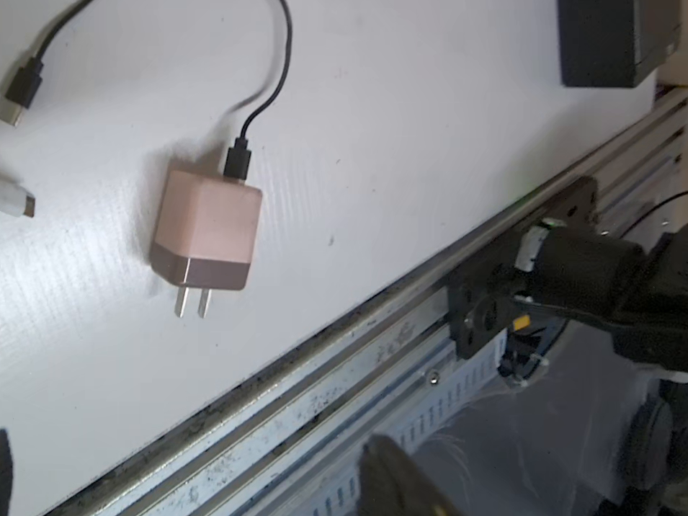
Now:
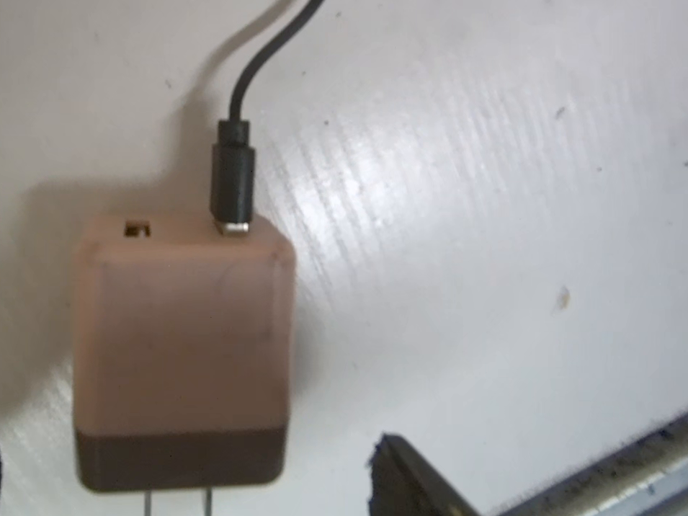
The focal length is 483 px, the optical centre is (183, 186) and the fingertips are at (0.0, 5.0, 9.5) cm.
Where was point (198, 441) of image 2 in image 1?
[223, 264]
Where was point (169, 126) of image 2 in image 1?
[208, 136]
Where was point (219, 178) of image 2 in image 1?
[231, 161]
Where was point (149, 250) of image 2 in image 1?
[215, 182]
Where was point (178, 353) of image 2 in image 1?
[222, 226]
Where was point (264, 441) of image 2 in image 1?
[245, 267]
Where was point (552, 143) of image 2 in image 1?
[333, 173]
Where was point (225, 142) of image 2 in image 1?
[238, 146]
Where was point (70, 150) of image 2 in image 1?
[168, 138]
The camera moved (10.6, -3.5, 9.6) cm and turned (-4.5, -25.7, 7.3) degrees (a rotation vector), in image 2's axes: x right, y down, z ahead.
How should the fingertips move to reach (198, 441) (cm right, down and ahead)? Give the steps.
In image 1: (223, 264)
Lens distortion: small
Corrected for the turn = (223, 264) rotated by (4.5, 25.7, -7.3) degrees = (474, 212)
Parallax in x = 474 − 198 = 276 px
Pixels from centre = 474 − 183 = 291 px
Depth = (focal length × move right − pixels from centre × move ahead) ÷ parallax = (483 × 10.6 − 291 × 9.6) ÷ 276 = (5119.8 − 2793.6) ÷ 276 = 2326.2 ÷ 276 = 8.4 cm
Right of the camera ≈ 0.3 cm
Down from the camera ≈ 4.2 cm
From the fingertips = (right, down, depth) − fingertips = (0.3, 4.2, 8.4) − (0.0, 5.0, 9.5) = (0.3, -0.8, -1.1) cm
Between the fingers? maybe
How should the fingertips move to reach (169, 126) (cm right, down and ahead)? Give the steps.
In image 1: (208, 136)
Lens distortion: small
Corrected for the turn = (208, 136) rotated by (4.5, 25.7, -7.3) degrees = (438, 69)
Parallax in x = 438 − 169 = 269 px
Pixels from centre = 438 − 183 = 255 px
Depth = (focal length × move right − pixels from centre × move ahead) ÷ parallax = (483 × 10.6 − 255 × 9.6) ÷ 269 = (5119.8 − 2448) ÷ 269 = 2671.8 ÷ 269 = 9.9 cm
Right of the camera = (x − centre x) × depth ÷ focal length = (169 − 183) × 9.9 ÷ 483 = -0.3 cm
Down from the camera = (y − centre y) × depth ÷ focal length = (126 − 186) × 9.9 ÷ 483 = -1.2 cm
From the fingertips = (right, down, depth) − fingertips = (-0.3, -1.2, 9.9) − (0.0, 5.0, 9.5) = (-0.3, -6.2, 0.4) cm
Between the fingers? no
